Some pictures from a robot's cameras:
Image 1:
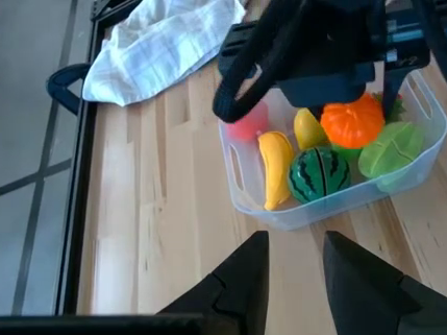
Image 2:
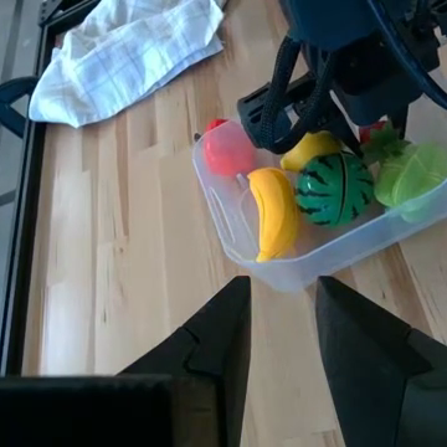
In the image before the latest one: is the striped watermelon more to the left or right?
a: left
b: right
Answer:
b: right
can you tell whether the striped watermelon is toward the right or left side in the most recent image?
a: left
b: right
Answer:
b: right
